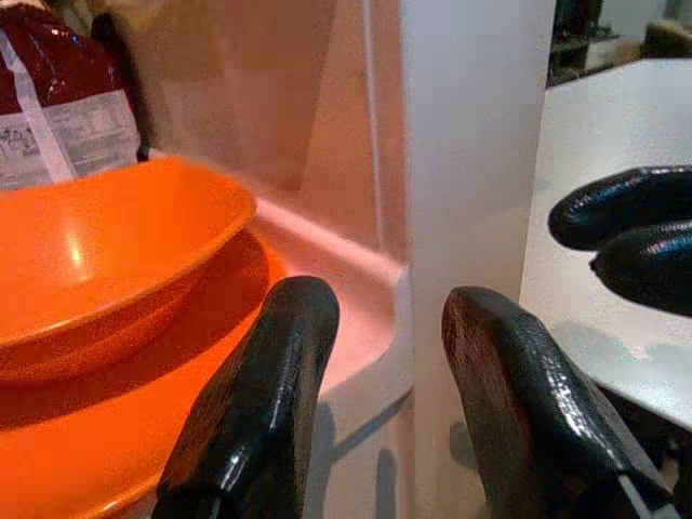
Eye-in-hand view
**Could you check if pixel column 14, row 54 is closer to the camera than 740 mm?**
Yep.

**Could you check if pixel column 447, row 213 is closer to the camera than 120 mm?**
Nope.

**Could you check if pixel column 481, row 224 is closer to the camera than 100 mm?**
Nope.

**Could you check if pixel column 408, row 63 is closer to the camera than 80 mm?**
Nope.

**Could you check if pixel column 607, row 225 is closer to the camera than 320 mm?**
Yep.

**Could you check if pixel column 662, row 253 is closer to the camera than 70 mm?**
Nope.

